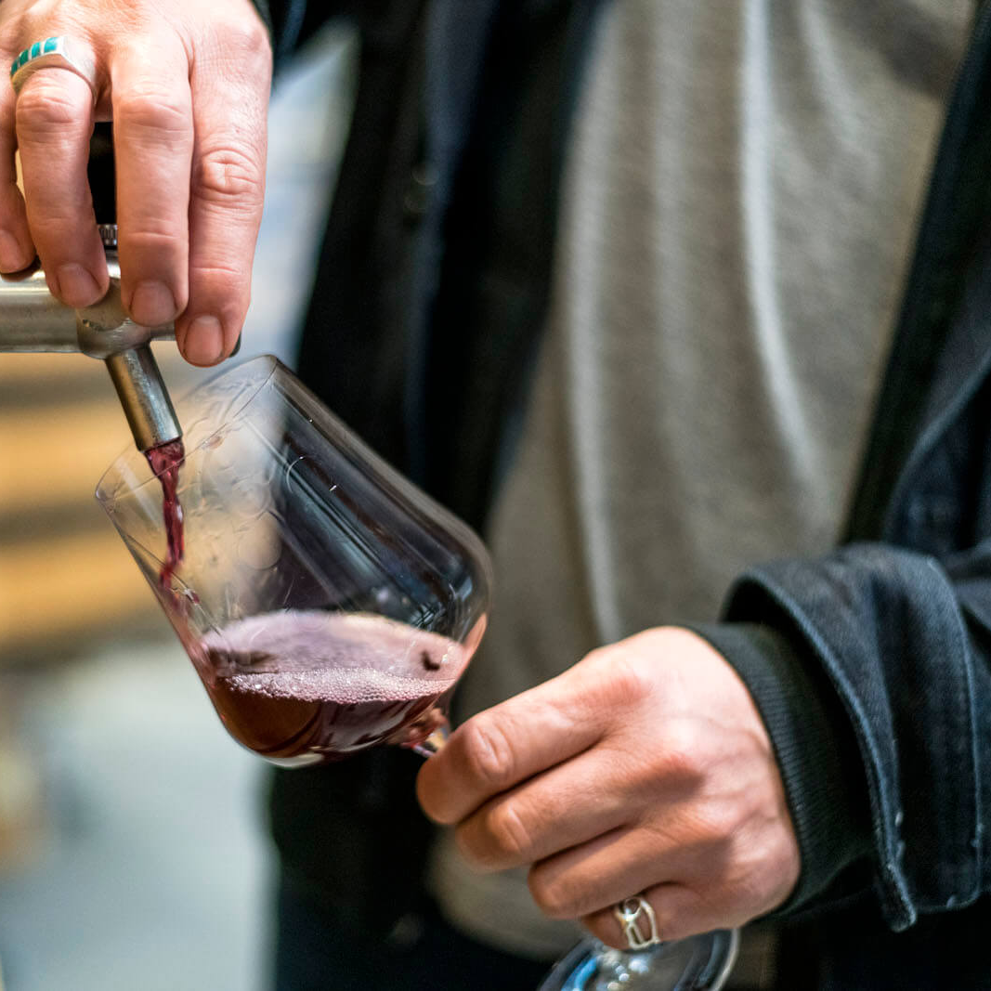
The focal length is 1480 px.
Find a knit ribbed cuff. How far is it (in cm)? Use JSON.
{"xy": [803, 753], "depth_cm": 48.5}
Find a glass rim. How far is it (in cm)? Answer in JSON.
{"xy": [202, 443], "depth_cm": 44.5}
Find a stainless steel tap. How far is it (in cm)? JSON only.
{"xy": [35, 329], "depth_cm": 41.0}
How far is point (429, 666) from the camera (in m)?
0.454
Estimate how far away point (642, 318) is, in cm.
67.7
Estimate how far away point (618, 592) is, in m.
0.676
